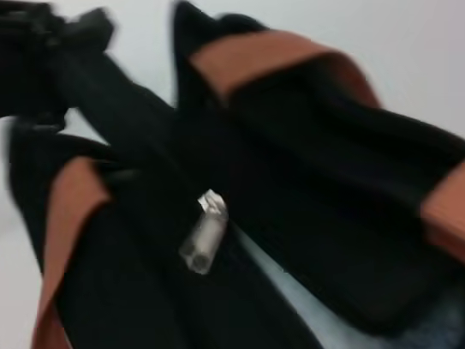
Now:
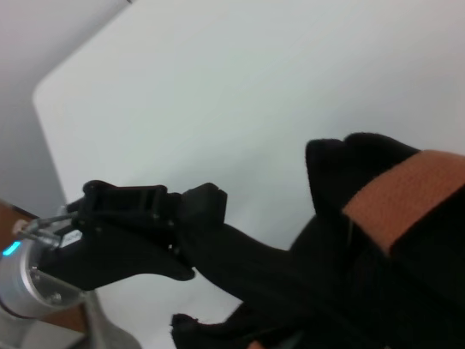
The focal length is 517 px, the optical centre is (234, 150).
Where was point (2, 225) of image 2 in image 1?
out of view
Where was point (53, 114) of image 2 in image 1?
out of view
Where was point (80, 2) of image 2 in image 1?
out of view
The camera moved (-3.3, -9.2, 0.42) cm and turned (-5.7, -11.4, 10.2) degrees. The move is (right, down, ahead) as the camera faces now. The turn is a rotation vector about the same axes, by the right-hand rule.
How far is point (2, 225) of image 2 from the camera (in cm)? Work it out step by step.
In image 1: out of view, so can't triangulate
Depth ≈ 139.8 cm
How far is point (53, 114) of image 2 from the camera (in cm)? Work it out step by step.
In image 1: out of view, so can't triangulate
Depth ≈ 67.0 cm
